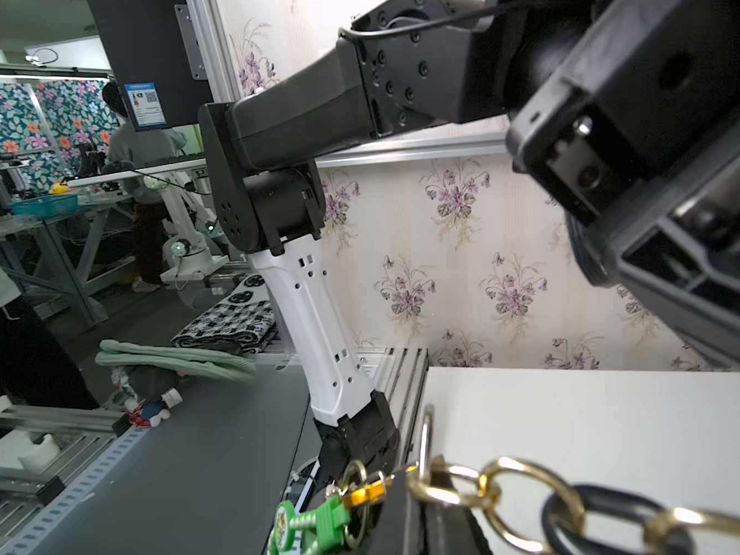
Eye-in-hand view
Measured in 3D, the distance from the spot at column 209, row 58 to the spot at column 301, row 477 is 61.8cm.
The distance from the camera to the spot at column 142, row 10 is 68.3cm.
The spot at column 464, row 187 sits 62.4cm from the camera.
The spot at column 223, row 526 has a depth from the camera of 50.6cm.
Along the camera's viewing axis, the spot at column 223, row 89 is 64.3cm out.
